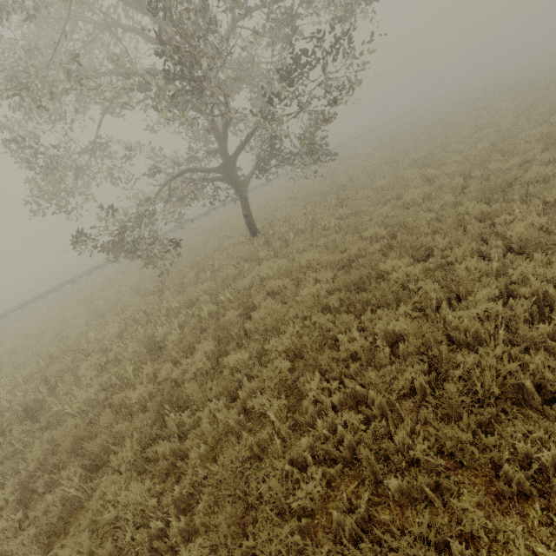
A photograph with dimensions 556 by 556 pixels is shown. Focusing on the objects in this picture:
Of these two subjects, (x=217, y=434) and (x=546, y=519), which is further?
(x=217, y=434)

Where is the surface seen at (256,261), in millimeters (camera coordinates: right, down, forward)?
(-780, -621, 10188)

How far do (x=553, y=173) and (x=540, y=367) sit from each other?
272 inches

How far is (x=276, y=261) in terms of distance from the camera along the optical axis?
8.77m

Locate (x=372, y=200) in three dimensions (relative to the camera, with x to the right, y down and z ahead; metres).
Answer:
(3.91, -3.23, 11.53)

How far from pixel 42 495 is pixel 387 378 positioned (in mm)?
6101

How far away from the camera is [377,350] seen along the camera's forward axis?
4621mm

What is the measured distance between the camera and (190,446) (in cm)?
431

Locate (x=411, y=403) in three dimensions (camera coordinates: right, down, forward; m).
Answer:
(1.79, 1.68, 3.72)

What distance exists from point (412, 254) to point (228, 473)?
5827 mm

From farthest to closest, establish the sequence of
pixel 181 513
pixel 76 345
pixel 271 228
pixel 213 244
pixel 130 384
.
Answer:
pixel 213 244 > pixel 271 228 > pixel 76 345 > pixel 130 384 > pixel 181 513

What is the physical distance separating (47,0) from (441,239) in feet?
41.5

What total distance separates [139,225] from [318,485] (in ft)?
33.9

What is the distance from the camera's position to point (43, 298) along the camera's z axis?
1942 cm

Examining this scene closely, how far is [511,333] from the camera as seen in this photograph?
375 cm

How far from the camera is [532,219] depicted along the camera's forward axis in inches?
216

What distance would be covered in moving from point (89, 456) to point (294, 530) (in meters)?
4.10

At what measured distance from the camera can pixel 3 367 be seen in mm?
10086

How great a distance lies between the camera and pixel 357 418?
3486mm

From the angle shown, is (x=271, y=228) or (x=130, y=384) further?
(x=271, y=228)

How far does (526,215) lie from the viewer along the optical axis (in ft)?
19.9

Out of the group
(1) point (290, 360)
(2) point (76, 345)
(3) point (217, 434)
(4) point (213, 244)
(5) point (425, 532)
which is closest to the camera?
(5) point (425, 532)

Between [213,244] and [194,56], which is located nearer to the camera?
[194,56]
